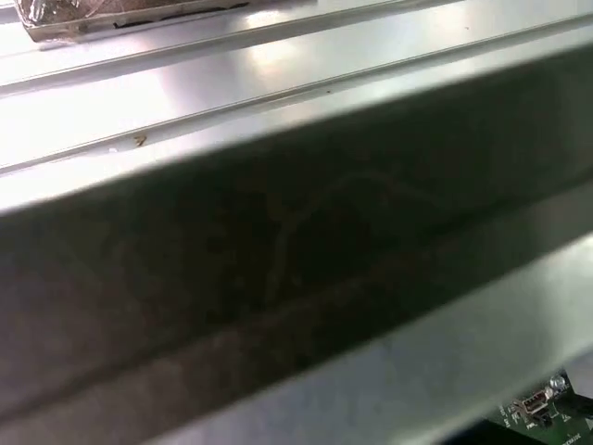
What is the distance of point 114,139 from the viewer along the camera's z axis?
0.610ft

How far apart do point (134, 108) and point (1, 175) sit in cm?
7.1

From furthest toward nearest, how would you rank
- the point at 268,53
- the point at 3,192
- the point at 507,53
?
the point at 507,53
the point at 268,53
the point at 3,192

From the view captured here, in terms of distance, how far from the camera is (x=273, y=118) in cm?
20.6

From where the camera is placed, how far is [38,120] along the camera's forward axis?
17.9 centimetres

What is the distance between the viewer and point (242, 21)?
21.0cm

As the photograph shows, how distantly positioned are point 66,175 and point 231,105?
91mm

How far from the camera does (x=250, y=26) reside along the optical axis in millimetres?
210

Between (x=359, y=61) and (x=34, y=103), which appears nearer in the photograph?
(x=34, y=103)

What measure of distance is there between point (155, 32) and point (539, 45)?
0.255 metres

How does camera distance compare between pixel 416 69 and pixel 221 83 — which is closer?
pixel 221 83

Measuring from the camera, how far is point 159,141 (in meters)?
0.191

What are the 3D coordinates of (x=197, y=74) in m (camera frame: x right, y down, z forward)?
(-0.054, -0.084, 0.201)

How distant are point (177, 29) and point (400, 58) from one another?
0.135m

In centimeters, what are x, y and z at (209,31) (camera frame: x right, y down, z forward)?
(-4.9, -11.0, 20.5)

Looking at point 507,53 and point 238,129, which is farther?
point 507,53

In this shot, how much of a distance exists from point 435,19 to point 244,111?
0.146 m

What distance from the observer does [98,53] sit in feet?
0.620

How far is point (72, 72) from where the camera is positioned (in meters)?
0.185

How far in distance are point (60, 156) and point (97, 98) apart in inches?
1.37

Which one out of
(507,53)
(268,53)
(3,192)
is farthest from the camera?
(507,53)

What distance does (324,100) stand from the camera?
0.704 feet

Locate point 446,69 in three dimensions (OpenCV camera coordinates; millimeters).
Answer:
(97, -102, 235)
